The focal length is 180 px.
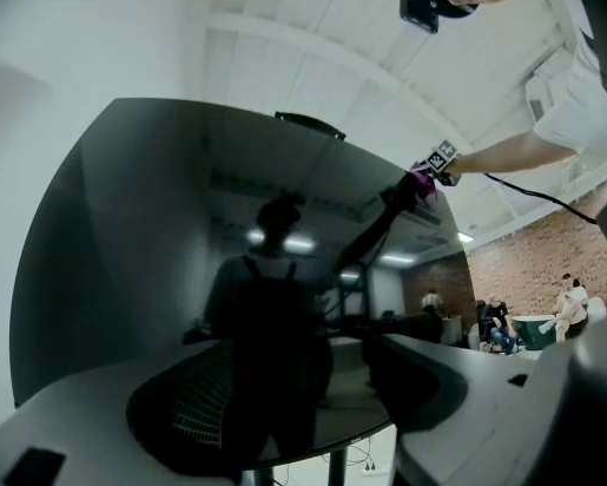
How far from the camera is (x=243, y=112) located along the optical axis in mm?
365

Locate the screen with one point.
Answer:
[164,245]

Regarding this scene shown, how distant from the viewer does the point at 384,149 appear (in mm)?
1802

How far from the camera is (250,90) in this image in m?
1.22

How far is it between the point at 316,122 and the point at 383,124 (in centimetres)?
149.7

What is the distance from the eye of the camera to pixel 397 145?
5.679ft

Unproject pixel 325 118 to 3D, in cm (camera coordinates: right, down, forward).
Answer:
(21.0, -118.9, 150.4)

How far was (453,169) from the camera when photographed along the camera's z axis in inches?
17.88

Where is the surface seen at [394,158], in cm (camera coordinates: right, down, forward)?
(109.7, -103.4, 192.2)

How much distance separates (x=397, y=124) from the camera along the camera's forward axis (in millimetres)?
1484

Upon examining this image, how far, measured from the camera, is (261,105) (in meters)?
1.36

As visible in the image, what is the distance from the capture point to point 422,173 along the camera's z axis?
1.839 feet
